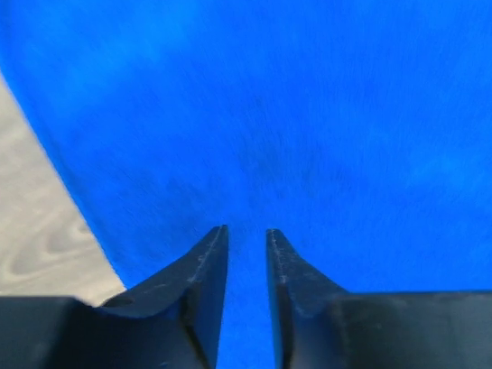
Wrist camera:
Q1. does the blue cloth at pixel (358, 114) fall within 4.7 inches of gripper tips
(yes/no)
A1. yes

